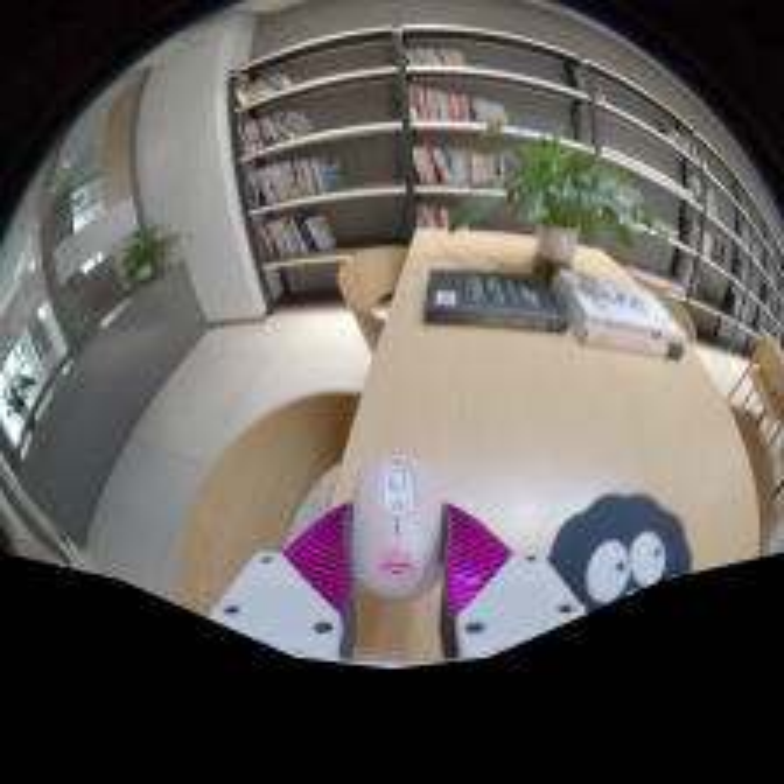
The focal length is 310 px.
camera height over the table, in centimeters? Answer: Approximately 26.8 cm
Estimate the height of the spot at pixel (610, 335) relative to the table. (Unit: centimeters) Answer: Approximately 2.2 cm
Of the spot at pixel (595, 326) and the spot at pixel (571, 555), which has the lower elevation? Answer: The spot at pixel (571, 555)
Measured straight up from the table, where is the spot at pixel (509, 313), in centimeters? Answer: Approximately 2.8 cm
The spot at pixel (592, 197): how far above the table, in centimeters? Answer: Approximately 23.5 cm
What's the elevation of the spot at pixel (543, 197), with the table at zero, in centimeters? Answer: Approximately 20.8 cm
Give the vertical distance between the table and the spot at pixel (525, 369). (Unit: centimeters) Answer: Approximately 0.0 cm
